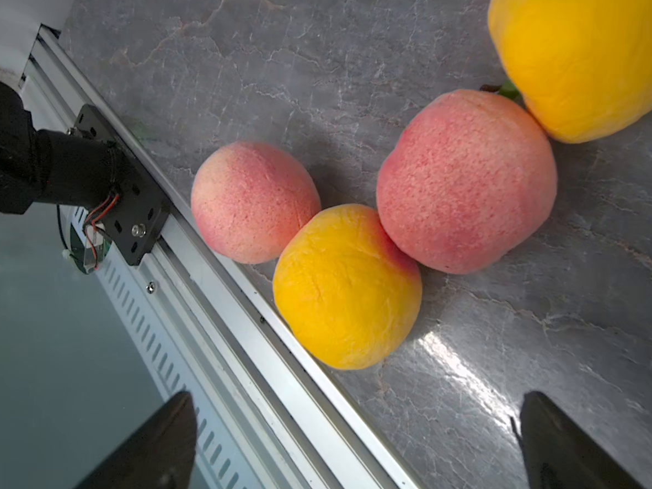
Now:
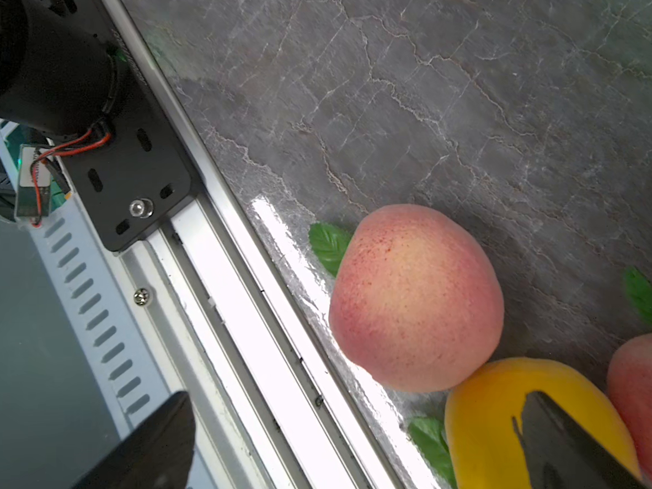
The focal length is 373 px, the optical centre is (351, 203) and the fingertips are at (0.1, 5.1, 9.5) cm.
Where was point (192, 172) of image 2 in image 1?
[163, 197]
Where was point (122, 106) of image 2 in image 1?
[123, 176]
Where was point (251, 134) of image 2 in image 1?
[191, 158]
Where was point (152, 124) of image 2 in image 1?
[138, 178]
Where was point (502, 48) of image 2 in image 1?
[307, 23]
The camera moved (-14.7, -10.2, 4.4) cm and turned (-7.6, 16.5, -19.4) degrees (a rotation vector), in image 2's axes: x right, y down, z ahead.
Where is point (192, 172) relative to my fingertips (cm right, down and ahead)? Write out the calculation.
Same point in image 1: (163, 197)
Lens distortion: small
Corrected for the turn = (163, 197) rotated by (7.6, -16.5, 19.4) degrees = (21, 41)
Disparity in x = 21 − 192 = -171 px
Pixels from centre = 21 − 351 = -330 px
Depth = (focal length × move right − pixels from centre × move ahead) ÷ disparity = (373 × (-14.7) − (-330) × 4.4) ÷ (-171) = (-5483.1 − (-1452)) ÷ (-171) = -4031.1 ÷ (-171) = 23.6 cm
Right of the camera ≈ -10.1 cm
Down from the camera ≈ -1.8 cm
From the fingertips = (right, down, depth) − fingertips = (-10.1, -1.8, 23.6) − (0.1, 5.1, 9.5) = (-10.2, -6.9, 14.1) cm
Between the fingers? no
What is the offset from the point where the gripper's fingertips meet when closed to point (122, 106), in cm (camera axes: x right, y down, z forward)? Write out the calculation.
Same point in image 1: (123, 176)
Lens distortion: small
Corrected for the turn = (123, 176) rotated by (7.6, -16.5, 19.4) degrees = (-32, -8)
Disparity in x = -32 − 122 = -154 px
Pixels from centre = -32 − 351 = -383 px
Depth = (focal length × move right − pixels from centre × move ahead) ÷ disparity = (373 × (-14.7) − (-383) × 4.4) ÷ (-154) = (-5483.1 − (-1685.2)) ÷ (-154) = -3797.9 ÷ (-154) = 24.7 cm
Right of the camera ≈ -15.3 cm
Down from the camera ≈ -6.0 cm
From the fingertips = (right, down, depth) − fingertips = (-15.3, -6.0, 24.7) − (0.1, 5.1, 9.5) = (-15.4, -11.1, 15.2) cm
Between the fingers? no
